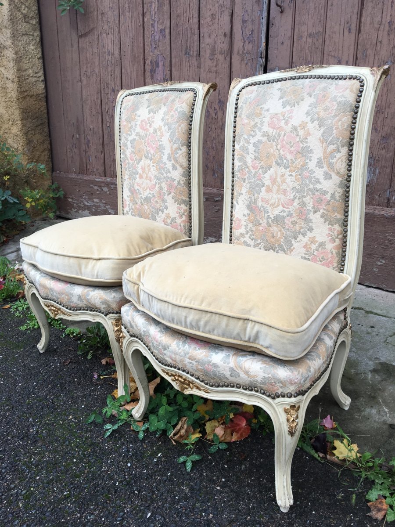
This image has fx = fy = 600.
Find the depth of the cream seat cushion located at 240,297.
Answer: ~120 cm.
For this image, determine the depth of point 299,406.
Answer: ~118 cm.
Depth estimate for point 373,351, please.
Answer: ~178 cm.
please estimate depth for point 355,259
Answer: ~139 cm.
